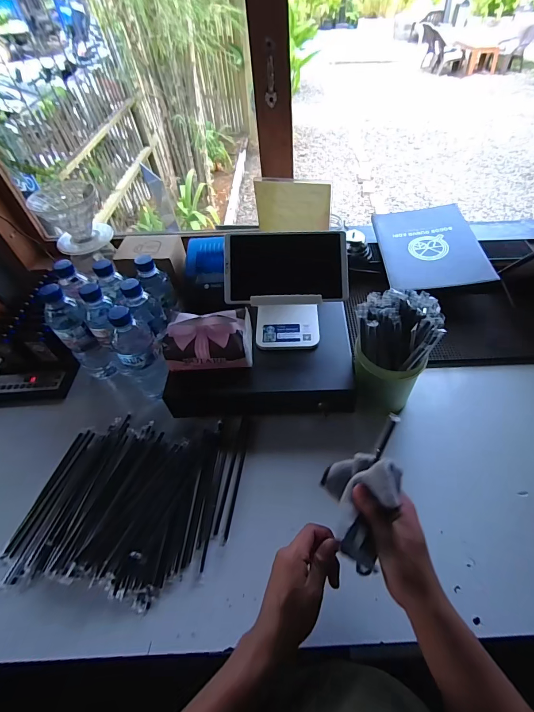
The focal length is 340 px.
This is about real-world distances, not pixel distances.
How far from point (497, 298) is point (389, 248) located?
0.922 feet

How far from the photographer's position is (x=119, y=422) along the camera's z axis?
676 mm

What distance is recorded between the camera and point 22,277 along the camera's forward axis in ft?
2.888

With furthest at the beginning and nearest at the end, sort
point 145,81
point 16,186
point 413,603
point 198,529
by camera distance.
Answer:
1. point 145,81
2. point 16,186
3. point 198,529
4. point 413,603

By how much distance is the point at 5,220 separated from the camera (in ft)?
2.701

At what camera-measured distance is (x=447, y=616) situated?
35.8cm

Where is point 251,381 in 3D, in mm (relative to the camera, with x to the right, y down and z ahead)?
(-28, 45, 675)

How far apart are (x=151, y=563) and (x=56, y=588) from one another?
4.81 inches

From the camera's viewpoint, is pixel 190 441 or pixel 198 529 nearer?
pixel 198 529

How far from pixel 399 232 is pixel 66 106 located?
6.896ft

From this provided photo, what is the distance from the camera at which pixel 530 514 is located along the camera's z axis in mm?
525

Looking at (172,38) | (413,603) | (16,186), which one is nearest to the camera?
(413,603)

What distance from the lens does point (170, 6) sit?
69.28 inches

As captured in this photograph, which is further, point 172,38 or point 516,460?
point 172,38

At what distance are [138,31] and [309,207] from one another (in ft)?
7.319

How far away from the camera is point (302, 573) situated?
415 millimetres

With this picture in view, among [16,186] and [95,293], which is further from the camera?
[16,186]

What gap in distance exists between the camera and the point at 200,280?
2.181 ft

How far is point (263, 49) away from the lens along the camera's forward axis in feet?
1.850

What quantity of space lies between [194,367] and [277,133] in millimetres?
509

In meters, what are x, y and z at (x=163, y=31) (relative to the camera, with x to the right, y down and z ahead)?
(-0.607, -1.901, 1.888)

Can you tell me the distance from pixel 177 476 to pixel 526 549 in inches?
21.19

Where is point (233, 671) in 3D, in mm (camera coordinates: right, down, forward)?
(-32, 322, 394)
